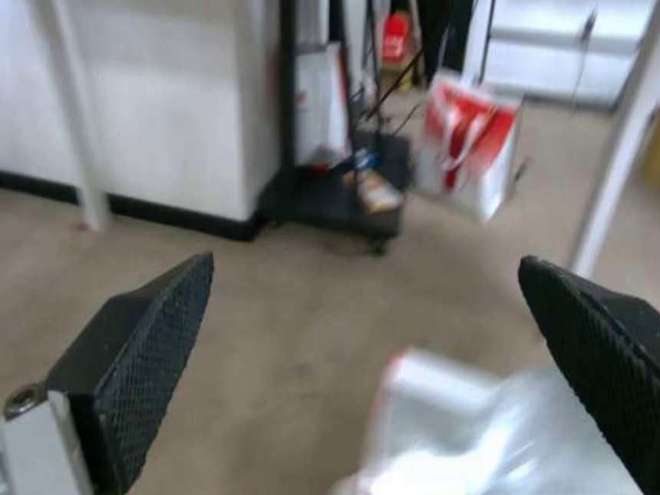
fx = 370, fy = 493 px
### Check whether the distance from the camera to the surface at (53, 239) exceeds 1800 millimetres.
No.

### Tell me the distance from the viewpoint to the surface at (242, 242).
1014 millimetres.

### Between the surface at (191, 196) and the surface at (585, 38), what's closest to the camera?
The surface at (191, 196).

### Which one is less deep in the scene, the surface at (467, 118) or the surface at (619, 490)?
The surface at (619, 490).

